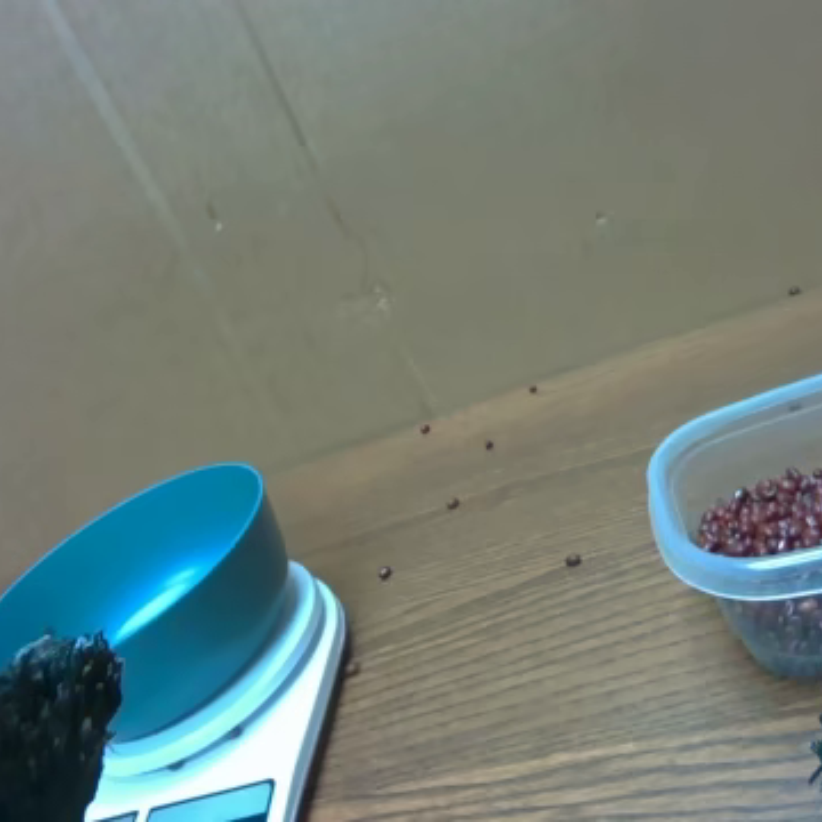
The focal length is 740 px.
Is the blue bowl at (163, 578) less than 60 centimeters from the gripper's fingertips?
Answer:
Yes
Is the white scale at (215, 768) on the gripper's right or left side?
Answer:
Left
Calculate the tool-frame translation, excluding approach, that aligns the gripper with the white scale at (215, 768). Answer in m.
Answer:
0.124 meters left, then 0.224 meters down
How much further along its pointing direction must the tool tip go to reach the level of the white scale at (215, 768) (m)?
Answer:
0.170 meters
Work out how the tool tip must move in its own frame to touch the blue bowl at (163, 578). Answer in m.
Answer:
0.199 meters left, then 0.216 meters down, then 0.300 meters forward
